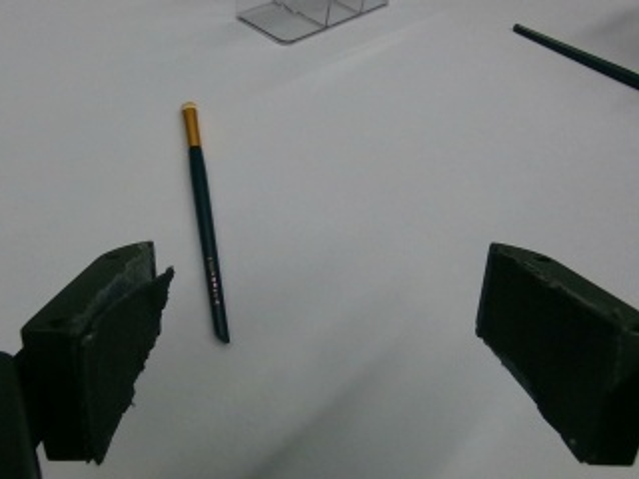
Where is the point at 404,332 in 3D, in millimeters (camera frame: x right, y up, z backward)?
(34, -37, -178)

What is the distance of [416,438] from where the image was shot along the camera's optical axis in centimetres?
15.2

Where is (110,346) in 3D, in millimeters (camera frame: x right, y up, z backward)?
(-35, -18, -70)

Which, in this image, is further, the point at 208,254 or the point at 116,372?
the point at 208,254

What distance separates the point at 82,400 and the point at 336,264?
13.9cm

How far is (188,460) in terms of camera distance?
0.135m

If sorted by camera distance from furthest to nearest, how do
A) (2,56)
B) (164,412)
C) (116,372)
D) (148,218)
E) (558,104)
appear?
(558,104)
(2,56)
(148,218)
(164,412)
(116,372)

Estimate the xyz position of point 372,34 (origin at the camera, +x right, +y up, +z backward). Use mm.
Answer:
(40, 158, -336)

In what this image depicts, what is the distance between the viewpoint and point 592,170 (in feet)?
0.862

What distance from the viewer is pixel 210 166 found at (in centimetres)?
22.3

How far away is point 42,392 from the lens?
0.203 feet

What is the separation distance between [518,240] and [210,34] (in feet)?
0.812

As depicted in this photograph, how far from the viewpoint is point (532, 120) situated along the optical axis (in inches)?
11.33

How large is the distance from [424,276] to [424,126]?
11.2 cm

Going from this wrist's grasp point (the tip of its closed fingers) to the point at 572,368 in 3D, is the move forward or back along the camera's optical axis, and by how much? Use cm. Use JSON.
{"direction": "back", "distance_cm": 3.5}

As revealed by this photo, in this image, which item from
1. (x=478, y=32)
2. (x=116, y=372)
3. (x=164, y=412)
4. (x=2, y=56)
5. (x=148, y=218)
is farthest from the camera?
(x=478, y=32)

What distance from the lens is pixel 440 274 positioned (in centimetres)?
19.9

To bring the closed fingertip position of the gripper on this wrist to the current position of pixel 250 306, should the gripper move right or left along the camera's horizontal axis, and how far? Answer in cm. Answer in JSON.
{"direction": "left", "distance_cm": 2.8}

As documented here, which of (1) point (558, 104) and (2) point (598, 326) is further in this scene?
(1) point (558, 104)

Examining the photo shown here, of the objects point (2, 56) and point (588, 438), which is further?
point (2, 56)

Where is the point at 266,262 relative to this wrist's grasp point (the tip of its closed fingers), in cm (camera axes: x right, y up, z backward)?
(-2.4, -0.4, -7.6)

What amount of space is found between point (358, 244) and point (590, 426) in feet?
0.443

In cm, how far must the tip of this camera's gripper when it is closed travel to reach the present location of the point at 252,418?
6.9

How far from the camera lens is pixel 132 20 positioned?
308mm

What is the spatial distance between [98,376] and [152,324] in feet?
0.069

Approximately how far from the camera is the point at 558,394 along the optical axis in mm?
80

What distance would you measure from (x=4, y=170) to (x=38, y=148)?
0.021 meters
